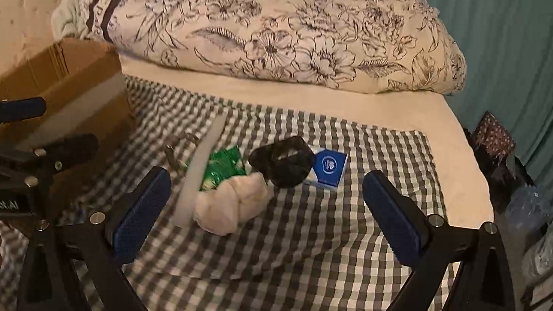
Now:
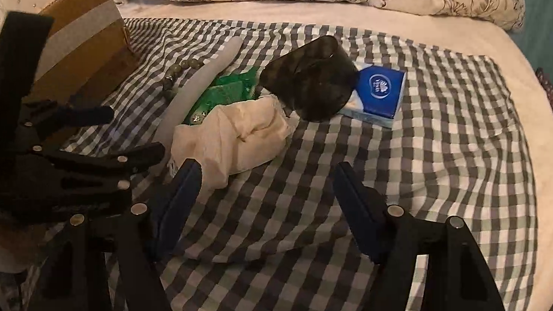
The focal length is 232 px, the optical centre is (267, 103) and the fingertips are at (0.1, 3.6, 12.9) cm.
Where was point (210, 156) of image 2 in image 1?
[225, 214]
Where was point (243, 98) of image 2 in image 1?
[234, 171]
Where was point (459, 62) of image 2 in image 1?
[392, 138]
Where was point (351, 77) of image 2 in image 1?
[310, 159]
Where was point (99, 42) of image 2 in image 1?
[110, 109]
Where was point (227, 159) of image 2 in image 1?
[235, 216]
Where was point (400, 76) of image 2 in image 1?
[344, 157]
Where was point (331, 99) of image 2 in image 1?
[296, 174]
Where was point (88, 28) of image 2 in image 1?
[102, 96]
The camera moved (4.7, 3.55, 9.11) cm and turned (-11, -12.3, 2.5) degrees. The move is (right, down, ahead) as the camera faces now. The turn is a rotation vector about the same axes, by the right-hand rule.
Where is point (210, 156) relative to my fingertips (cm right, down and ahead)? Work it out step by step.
Same point in image 1: (225, 214)
Lens distortion: noticeable, but triangulation still works here
With the camera's turn undone = (225, 214) rotated by (11, 12.3, -2.5) degrees = (280, 163)
Parallax in x = 280 - 210 = 70 px
Pixels from centre = 280 - 267 = 13 px
Depth = (focal length * move right - pixels from centre * move ahead) / parallax = (232 * 4.7 - 13 * 9.11) / 70 = (1090.4 - 118.43) / 70 = 971.97 / 70 = 13.9 cm
Right of the camera ≈ -3.6 cm
Down from the camera ≈ 3.3 cm
Offset = (right, down, depth) - fingertips = (-3.6, 3.3, 13.9) - (0.1, 3.6, 12.9) = (-3.7, -0.3, 1.0) cm
Between the fingers? maybe
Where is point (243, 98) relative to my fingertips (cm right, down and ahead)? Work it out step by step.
Same point in image 1: (234, 171)
Lens distortion: small
With the camera's turn undone = (234, 171) rotated by (11, 12.3, -2.5) degrees = (286, 125)
Parallax in x = 286 - 243 = 43 px
Pixels from centre = 286 - 267 = 19 px
Depth = (focal length * move right - pixels from centre * move ahead) / parallax = (232 * 4.7 - 19 * 9.11) / 43 = (1090.4 - 173.09) / 43 = 917.31 / 43 = 21.3 cm
Right of the camera = (x - centre x) * depth / focal length = (243 - 267) * 21.3 / 232 = -2.2 cm
Down from the camera = (y - centre y) * depth / focal length = (98 - 103) * 21.3 / 232 = -0.5 cm
Offset = (right, down, depth) - fingertips = (-2.2, -0.5, 21.3) - (0.1, 3.6, 12.9) = (-2.3, -4.1, 8.4) cm
Between the fingers? no
